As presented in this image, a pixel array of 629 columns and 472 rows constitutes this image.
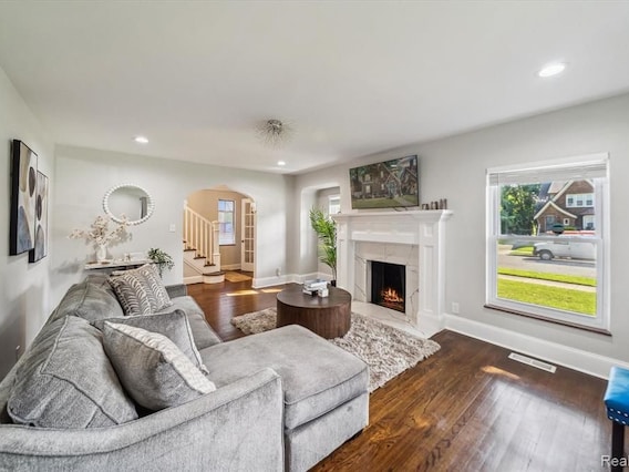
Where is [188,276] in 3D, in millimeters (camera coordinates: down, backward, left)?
(941, -6479, 2906)

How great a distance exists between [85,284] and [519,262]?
4.06 metres

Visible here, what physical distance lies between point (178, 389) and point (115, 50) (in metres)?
2.08

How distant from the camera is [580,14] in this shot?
1464mm

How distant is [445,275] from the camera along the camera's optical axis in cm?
351

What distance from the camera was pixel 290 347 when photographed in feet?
6.07

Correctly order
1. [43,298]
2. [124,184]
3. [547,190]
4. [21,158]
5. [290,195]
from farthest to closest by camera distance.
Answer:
[290,195] → [124,184] → [43,298] → [547,190] → [21,158]

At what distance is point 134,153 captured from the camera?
4476 mm

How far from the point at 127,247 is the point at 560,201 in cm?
575

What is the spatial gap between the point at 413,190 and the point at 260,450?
3.39m

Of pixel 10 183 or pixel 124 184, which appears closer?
pixel 10 183

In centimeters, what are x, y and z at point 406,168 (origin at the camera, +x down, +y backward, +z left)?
(-91, -379, -127)

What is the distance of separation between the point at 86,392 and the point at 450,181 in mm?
3708

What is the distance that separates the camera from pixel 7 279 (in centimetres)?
215

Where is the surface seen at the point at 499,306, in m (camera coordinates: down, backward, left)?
(0.78, -3.08, -2.07)

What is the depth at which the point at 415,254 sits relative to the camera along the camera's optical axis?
153 inches

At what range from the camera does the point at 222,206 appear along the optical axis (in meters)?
7.87

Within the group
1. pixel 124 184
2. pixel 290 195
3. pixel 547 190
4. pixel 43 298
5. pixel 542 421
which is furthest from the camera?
pixel 290 195

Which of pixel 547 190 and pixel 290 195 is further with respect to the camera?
pixel 290 195

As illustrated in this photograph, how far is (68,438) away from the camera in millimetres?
800

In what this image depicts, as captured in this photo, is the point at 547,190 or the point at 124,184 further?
the point at 124,184

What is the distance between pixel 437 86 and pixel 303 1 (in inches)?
52.3

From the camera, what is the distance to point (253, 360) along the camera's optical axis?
1.69m
